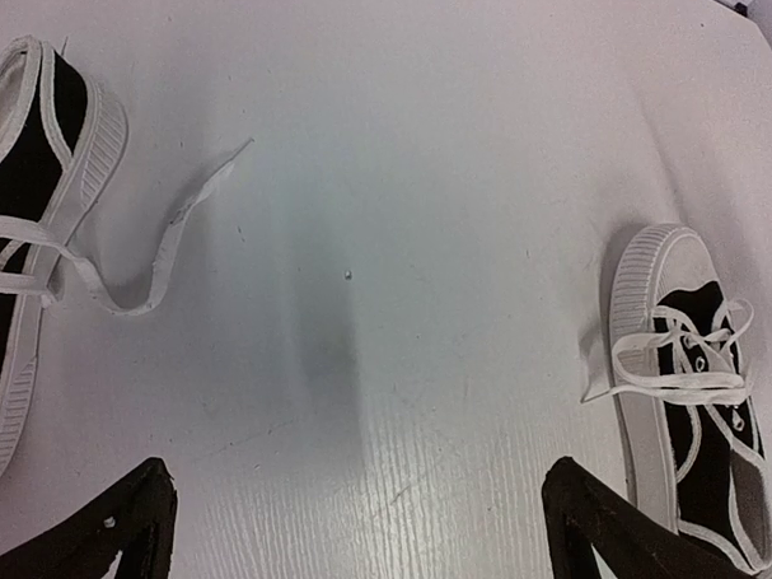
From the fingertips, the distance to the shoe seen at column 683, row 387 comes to 21.4 centimetres.
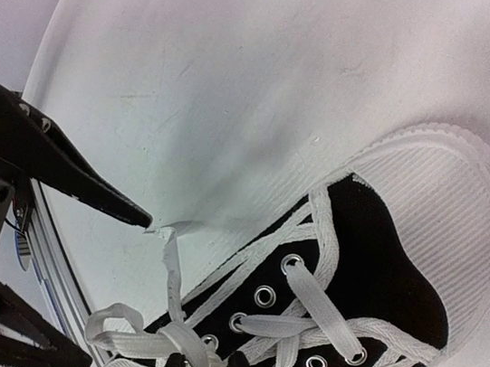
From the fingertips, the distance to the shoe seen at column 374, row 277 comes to 6.1 centimetres.
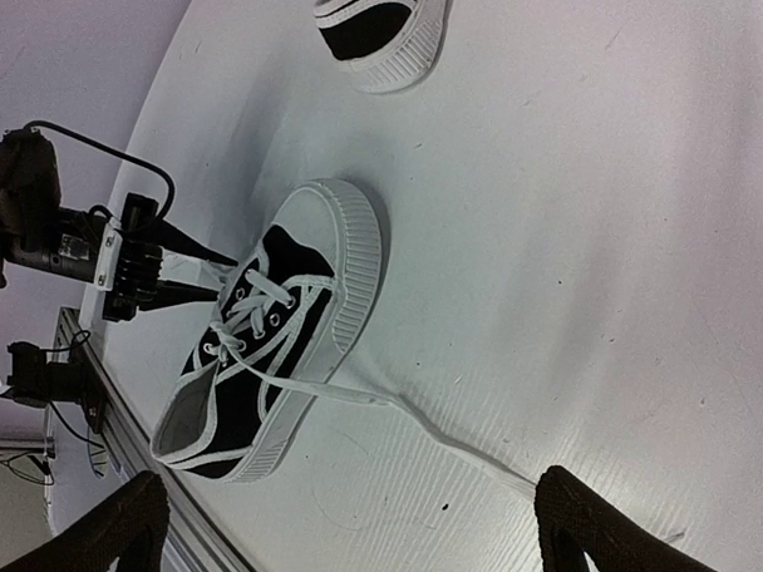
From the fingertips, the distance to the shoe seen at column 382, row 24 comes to 26.9 centimetres.
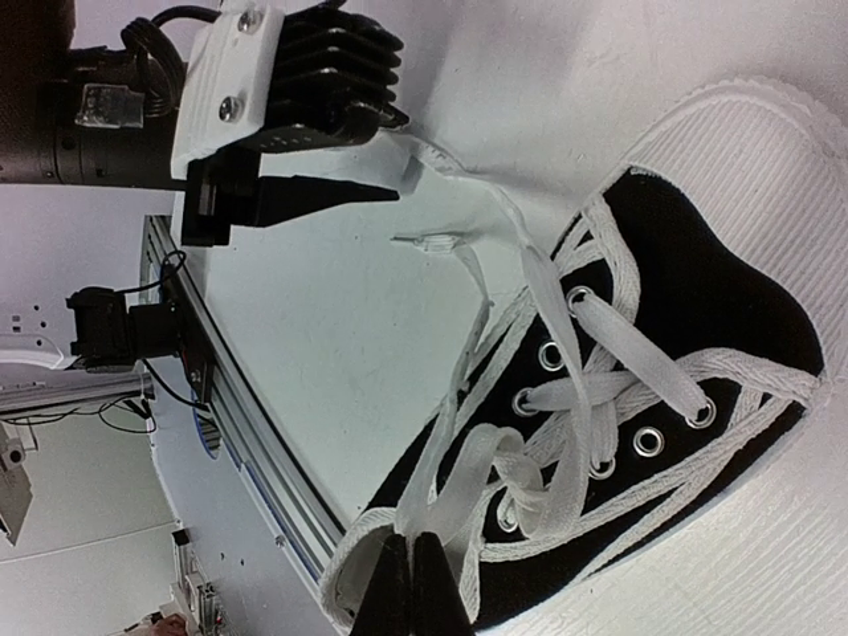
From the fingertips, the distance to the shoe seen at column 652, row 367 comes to 6.8 centimetres.
